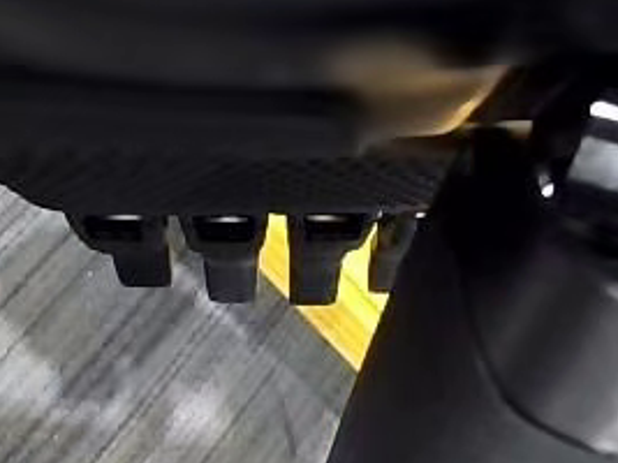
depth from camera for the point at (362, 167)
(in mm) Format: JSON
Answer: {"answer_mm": 92}
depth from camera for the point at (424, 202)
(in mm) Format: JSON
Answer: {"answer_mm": 99}
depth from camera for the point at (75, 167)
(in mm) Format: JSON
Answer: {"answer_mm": 90}
